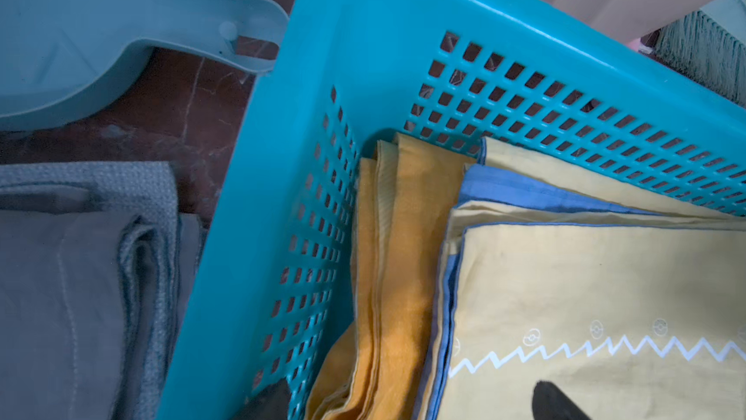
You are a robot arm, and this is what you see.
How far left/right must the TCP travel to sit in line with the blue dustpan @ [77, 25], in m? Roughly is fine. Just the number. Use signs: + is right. -0.17
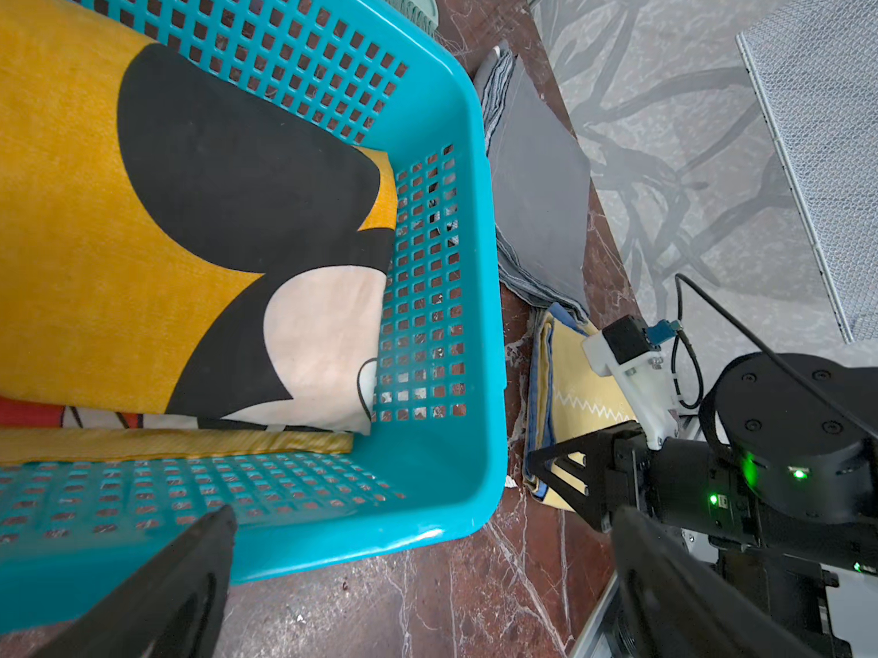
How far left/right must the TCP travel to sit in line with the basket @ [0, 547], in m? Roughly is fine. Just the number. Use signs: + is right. -0.10
